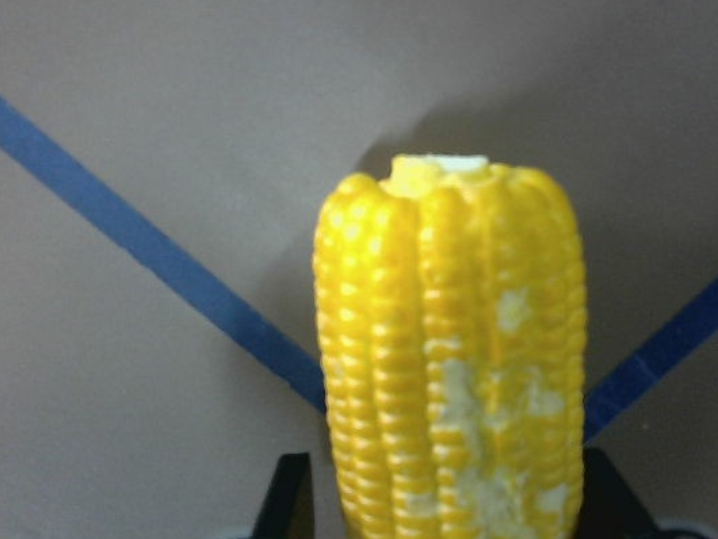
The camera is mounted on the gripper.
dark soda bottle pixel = not in the image
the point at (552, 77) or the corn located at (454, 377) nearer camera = corn located at (454, 377)
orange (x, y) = no orange visible
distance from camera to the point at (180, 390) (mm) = 192
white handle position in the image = not in frame
